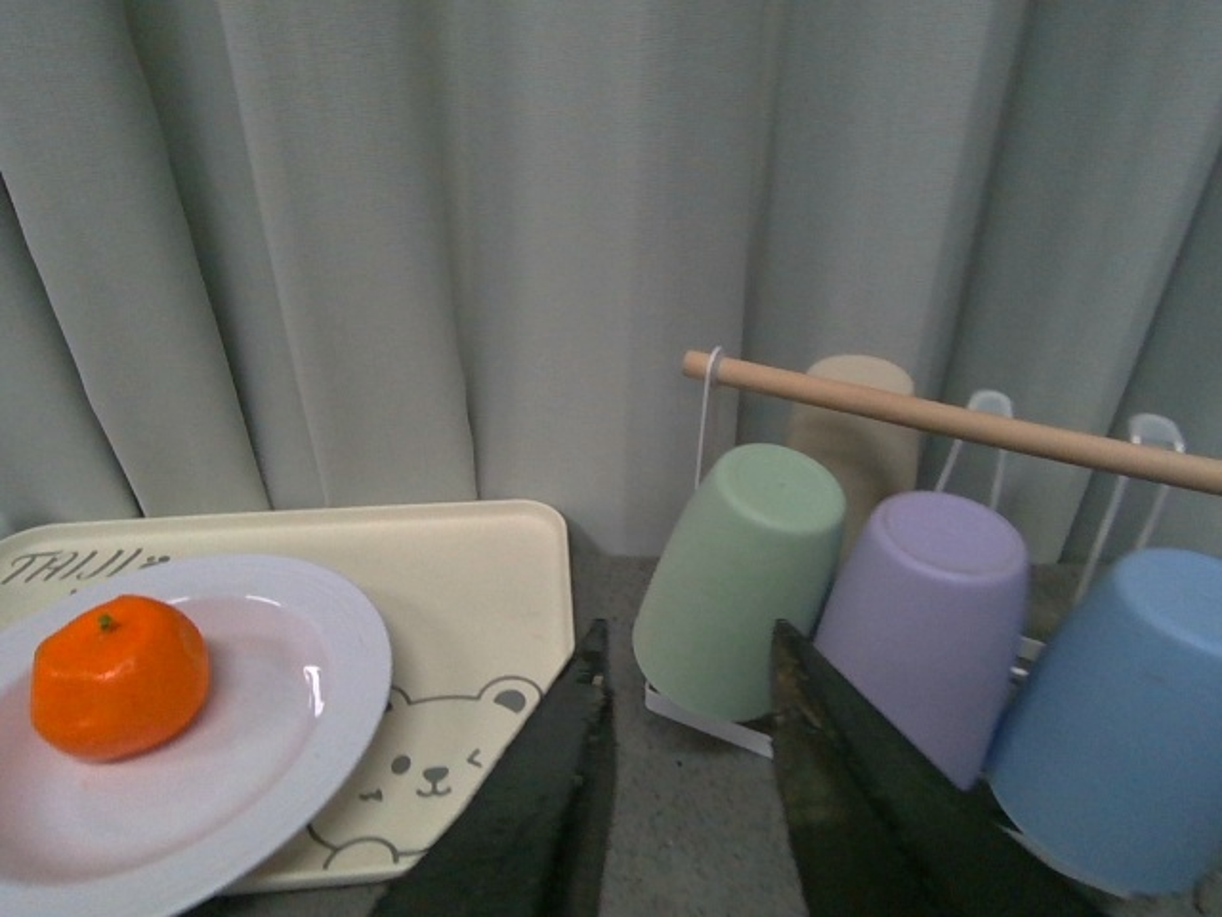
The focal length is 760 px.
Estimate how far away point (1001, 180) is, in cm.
44.0
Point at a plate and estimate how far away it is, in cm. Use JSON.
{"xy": [149, 831], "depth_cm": 33.9}
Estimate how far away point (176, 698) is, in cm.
36.4
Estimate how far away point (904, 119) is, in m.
0.385
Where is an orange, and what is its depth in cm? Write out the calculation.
Position in the image: (121, 673)
Opposite edges: (80, 615), (155, 746)
Apparent size = √((155 − 80)² + (746 − 615)²) = 151 px
Physical size ≈ 7.3 cm
Depth = focal length × physical size / apparent size = 760 × 7.3 / 151 = 36.7 cm
